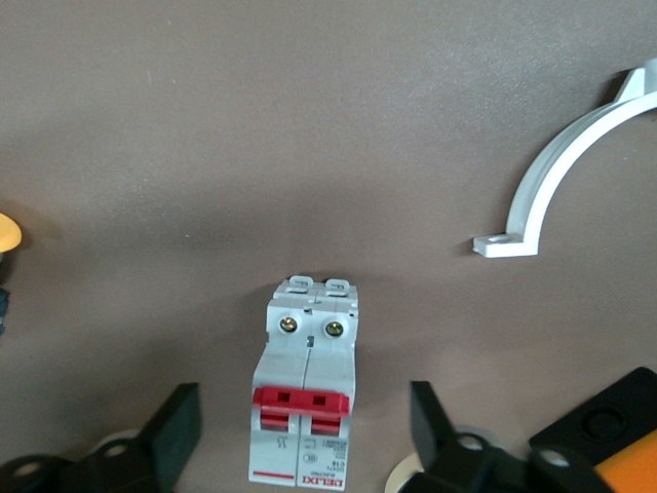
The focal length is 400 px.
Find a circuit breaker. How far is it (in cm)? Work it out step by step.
Location: (304, 379)
Edge pixels: (254, 377), (354, 386)
Span in the image = sqrt((354 - 254)**2 + (386 - 377)**2) = 100 px
True span ~ 3.5 cm
Distance = focal length * true span / span in the image = 400 * 3.5 / 100 = 14.0 cm
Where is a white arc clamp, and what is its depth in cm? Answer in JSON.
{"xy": [634, 100], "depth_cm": 15.4}
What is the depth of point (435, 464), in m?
0.096
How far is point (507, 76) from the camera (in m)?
0.169
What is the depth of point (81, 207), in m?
0.191
